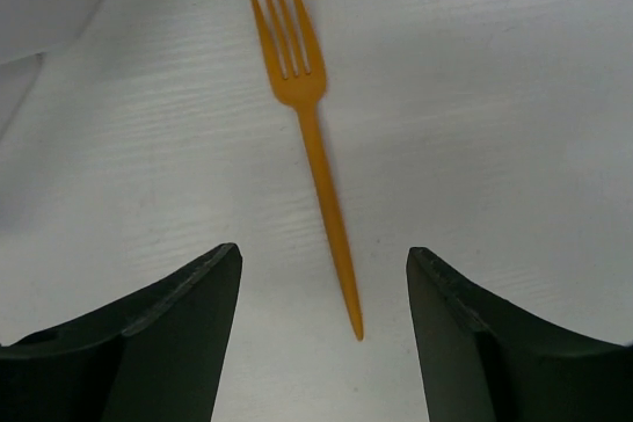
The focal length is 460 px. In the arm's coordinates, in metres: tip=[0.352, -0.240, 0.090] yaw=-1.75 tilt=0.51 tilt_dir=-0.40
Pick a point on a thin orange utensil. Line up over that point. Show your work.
Thin orange utensil: at (299, 85)
Where the gripper would land: (311, 189)
Offset right in the picture ≈ -0.004 m
Offset up in the picture ≈ 0.047 m
Picture right, in the arm's axes = (cos(yaw), sin(yaw)) = (cos(-1.75), sin(-1.75)) = (-0.178, -0.984)
Picture up, in the arm's axes = (-sin(yaw), cos(yaw)) = (0.984, -0.178)
Move = offset right × picture right + offset up × picture up = -0.004 × (-0.178, -0.984) + 0.047 × (0.984, -0.178) = (0.047, -0.004) m
Target = tip + move = (0.352, -0.240) + (0.047, -0.004) = (0.399, -0.244) m
Distance to move = √(0.047² + (-0.004)²) = 0.047 m
Lined up before the move (within 0.02 m)? 0.047 ≥ 0.02, so no
